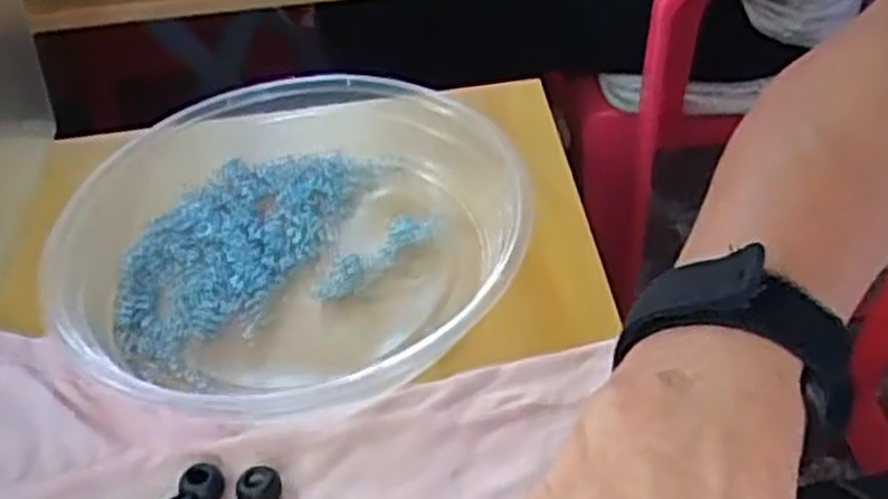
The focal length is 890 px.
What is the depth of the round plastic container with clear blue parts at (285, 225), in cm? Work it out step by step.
Opposite edges: (44, 249), (527, 249)
Physical size ≈ 22.4 cm
Size in the image = 527 − 44 = 483 px
Depth = focal length × physical size / size in the image = 890 × 22.4 / 483 = 41.3 cm
